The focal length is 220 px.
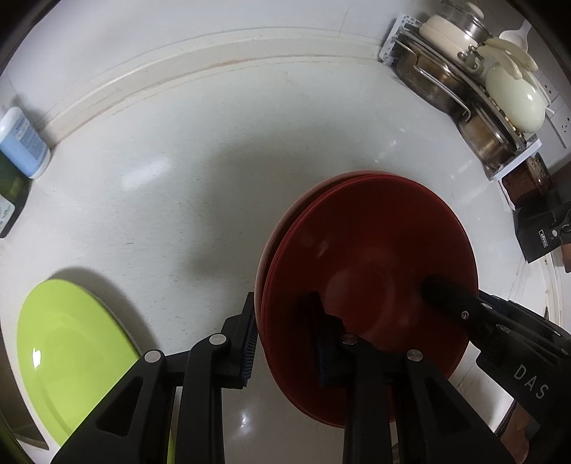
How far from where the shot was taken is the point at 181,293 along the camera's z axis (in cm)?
15.8

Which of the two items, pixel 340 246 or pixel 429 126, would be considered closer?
pixel 340 246

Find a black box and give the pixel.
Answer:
[542, 236]

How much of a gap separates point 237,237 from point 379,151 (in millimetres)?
203

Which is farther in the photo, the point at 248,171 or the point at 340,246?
the point at 248,171

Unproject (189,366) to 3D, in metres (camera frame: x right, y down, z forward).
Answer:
(-0.031, 0.041, 0.060)

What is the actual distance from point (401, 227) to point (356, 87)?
0.314 metres

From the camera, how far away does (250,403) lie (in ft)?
0.450

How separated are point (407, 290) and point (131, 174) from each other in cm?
27.1

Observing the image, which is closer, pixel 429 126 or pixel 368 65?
pixel 429 126

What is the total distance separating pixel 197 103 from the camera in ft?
0.745

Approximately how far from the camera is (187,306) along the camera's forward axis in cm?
15.6

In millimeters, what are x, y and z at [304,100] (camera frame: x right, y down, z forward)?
(29, -195, 253)

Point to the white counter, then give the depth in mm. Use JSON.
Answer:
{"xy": [185, 186], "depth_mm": 188}

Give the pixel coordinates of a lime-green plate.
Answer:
(71, 350)

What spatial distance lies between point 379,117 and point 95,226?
15.44 inches

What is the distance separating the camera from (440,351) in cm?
9.5

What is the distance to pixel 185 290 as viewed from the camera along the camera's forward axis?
0.159 m

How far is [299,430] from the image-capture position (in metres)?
0.133

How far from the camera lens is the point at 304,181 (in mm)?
207
